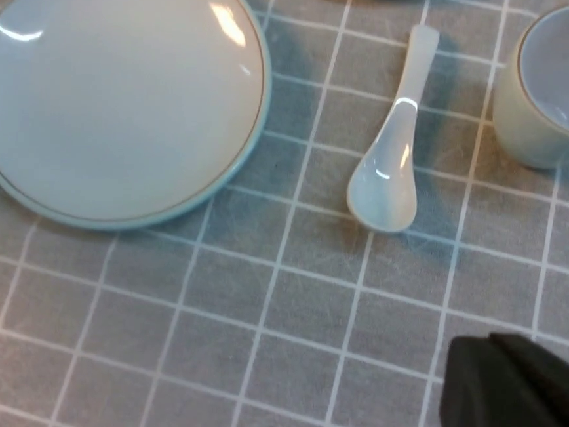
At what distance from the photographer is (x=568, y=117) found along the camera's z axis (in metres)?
0.36

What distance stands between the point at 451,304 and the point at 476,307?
14mm

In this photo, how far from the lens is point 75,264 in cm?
34.8

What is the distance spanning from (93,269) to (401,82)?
0.22m

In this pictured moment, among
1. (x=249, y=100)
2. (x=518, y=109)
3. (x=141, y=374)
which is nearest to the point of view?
(x=518, y=109)

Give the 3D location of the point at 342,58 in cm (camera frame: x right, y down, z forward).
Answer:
(3.7, -9.9, 38.4)

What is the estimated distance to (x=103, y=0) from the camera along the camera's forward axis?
1.263 feet

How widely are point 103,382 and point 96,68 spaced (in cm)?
19.2

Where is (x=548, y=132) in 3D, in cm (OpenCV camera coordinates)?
(12.7, -3.9, 29.2)

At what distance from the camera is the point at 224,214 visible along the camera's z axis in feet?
1.17

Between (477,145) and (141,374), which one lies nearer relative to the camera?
(141,374)

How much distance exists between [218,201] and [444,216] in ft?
0.44

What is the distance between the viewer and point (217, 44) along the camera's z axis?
1.233ft

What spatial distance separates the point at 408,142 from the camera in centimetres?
35.7

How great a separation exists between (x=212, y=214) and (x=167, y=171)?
0.123 ft

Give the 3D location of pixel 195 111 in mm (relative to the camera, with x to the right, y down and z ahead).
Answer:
(-55, -63, 368)

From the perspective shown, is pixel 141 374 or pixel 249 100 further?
pixel 249 100

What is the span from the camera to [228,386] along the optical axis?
329 millimetres

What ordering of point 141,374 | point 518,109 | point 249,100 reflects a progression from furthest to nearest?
point 249,100, point 141,374, point 518,109

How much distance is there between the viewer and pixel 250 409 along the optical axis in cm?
32.5

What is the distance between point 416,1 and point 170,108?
175 millimetres

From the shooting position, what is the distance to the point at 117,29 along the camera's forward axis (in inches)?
15.07

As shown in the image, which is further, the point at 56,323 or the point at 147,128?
the point at 147,128
